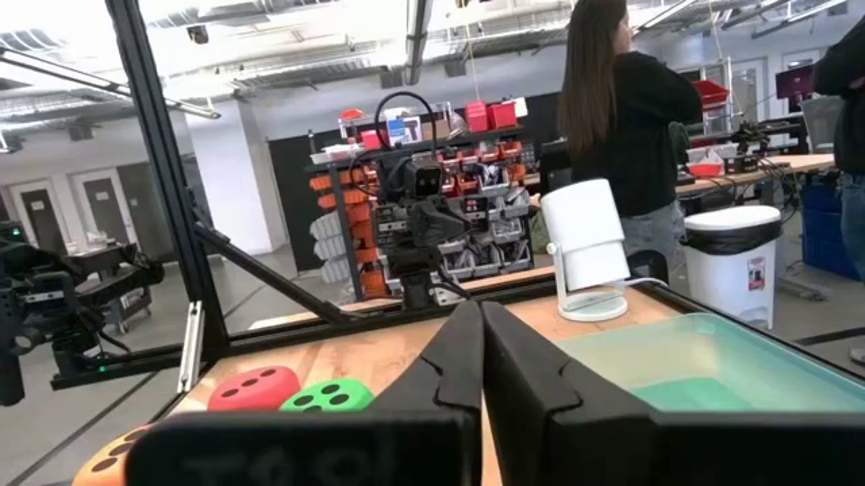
Q: Is the red die located at (260, 389) closer to the left or right edge of the photo?
A: left
Q: Which side of the red die located at (260, 389) would you tap to send it away from the middle of the picture, right or left?
A: right
